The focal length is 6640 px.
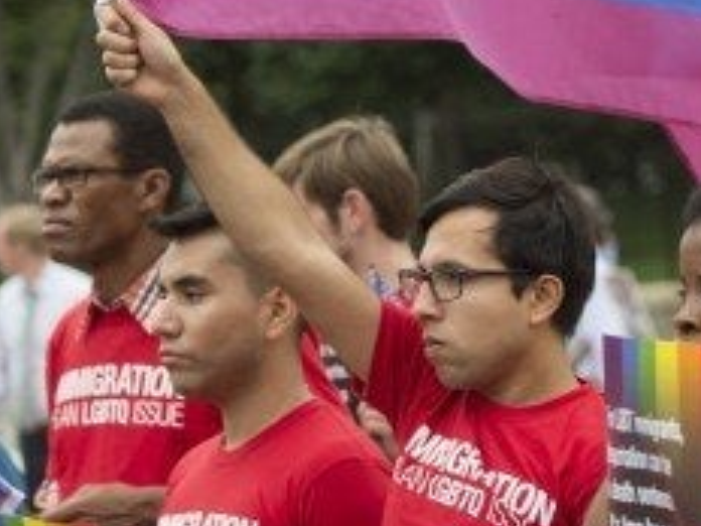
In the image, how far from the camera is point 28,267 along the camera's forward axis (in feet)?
104

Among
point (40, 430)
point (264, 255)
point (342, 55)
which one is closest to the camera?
point (264, 255)

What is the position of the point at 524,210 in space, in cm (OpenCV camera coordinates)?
(32, -10, 1227)

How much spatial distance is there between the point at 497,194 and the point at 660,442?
6.32ft

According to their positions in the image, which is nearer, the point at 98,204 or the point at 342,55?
the point at 98,204

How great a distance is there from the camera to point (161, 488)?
14340 millimetres

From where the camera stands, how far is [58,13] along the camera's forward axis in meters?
67.7

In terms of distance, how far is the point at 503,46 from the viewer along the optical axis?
1223 centimetres

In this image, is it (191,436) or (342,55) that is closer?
(191,436)

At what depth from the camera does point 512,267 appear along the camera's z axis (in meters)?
12.1

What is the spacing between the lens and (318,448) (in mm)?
12698

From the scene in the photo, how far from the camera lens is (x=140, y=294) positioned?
1479 centimetres

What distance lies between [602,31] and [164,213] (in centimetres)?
274

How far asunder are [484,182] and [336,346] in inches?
18.5

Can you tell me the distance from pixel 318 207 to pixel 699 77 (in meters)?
3.44

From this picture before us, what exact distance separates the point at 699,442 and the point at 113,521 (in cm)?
408

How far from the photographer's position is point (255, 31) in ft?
39.4

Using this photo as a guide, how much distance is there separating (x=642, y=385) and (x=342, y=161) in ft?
16.5

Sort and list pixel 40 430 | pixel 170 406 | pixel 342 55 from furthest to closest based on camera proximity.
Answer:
1. pixel 342 55
2. pixel 40 430
3. pixel 170 406

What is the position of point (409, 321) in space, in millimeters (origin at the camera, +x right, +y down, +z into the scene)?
(109, 109, 12275)

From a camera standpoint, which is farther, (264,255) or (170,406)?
(170,406)

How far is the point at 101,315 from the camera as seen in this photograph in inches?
589

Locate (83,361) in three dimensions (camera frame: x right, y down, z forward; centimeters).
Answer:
(-60, 22, 1487)
